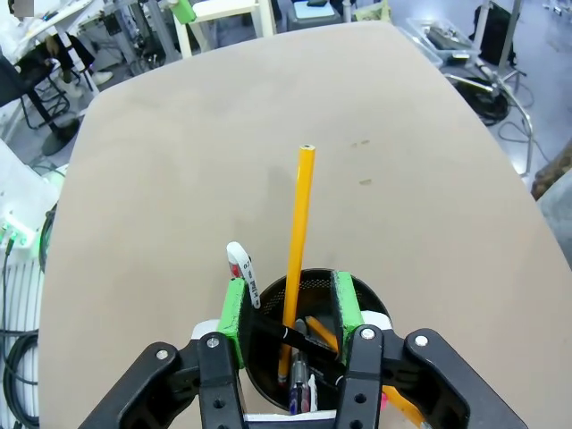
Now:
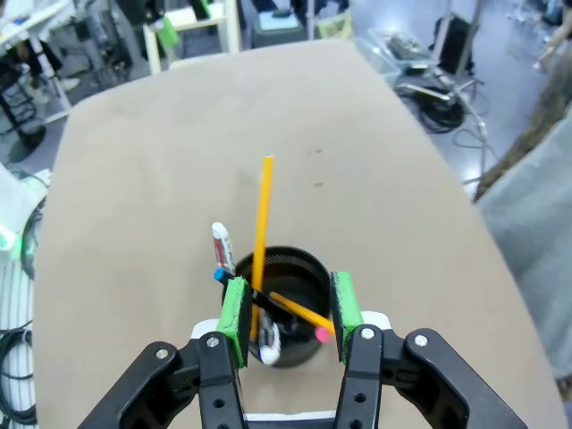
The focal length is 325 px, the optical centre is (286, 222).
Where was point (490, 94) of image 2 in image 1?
[532, 86]
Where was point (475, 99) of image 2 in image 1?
[518, 91]
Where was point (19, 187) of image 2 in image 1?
[39, 182]
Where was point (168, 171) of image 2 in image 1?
[190, 166]
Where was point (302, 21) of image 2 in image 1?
[339, 9]
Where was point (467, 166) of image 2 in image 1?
[514, 161]
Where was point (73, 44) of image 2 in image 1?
[104, 38]
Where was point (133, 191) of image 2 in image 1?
[151, 189]
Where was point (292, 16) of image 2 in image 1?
[328, 5]
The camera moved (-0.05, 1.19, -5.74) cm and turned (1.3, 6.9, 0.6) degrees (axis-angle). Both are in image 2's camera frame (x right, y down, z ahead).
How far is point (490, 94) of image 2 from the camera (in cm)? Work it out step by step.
Same point in image 1: (532, 86)
Lens distortion: too large to triangulate
Depth ≈ 181.4 cm
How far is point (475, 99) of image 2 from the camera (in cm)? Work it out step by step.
Same point in image 1: (518, 91)
Lens distortion: too large to triangulate
Depth ≈ 176.9 cm
